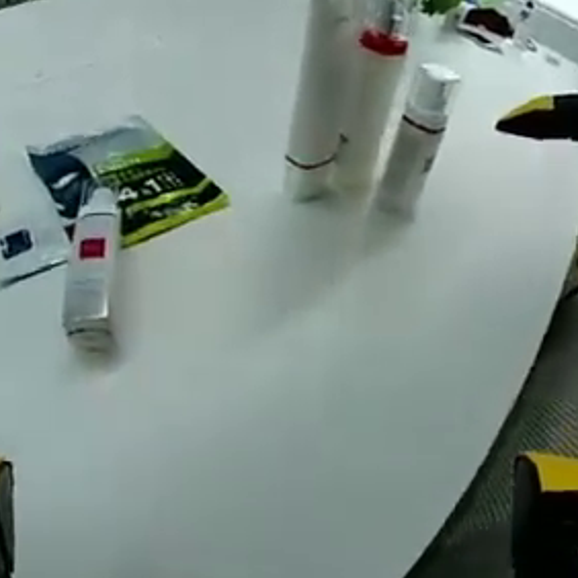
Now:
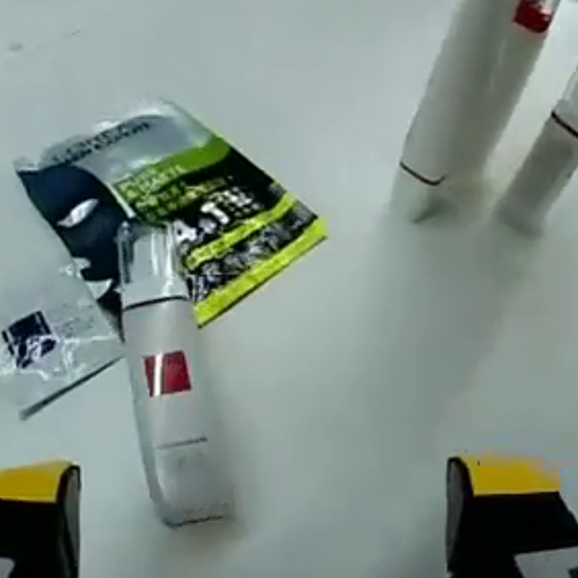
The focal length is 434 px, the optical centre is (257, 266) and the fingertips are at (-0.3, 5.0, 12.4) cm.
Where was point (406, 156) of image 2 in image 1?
[289, 150]
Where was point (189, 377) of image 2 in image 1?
[104, 251]
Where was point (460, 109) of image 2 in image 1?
[318, 109]
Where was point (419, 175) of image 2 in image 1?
[296, 162]
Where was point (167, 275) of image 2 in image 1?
[108, 206]
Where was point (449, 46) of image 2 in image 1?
[305, 64]
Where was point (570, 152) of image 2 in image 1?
[420, 144]
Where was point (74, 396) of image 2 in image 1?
[39, 277]
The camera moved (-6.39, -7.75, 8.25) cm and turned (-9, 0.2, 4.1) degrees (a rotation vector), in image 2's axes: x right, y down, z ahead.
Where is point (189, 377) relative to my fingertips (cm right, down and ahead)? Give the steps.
In image 1: (104, 251)
Lens distortion: small
Without the rotation = (104, 251) rotated by (9, -0.2, -4.1) degrees = (97, 193)
Shift in y = 193 − 377 = -184 px
Pixels from centre = 193 − 266 = -73 px
Depth = (focal length × move down − pixels from centre × move ahead) ÷ shift = (434 × (-7.75) − (-73) × 8.25) ÷ (-184) = (-3363.5 − (-602.25)) ÷ (-184) = -2761.25 ÷ (-184) = 15.0 cm
Right of the camera ≈ -2.4 cm
Down from the camera ≈ 4.0 cm
From the fingertips = (right, down, depth) − fingertips = (-2.4, 4.0, 15.0) − (-0.3, 5.0, 12.4) = (-2.1, -1.0, 2.6) cm
Between the fingers? no
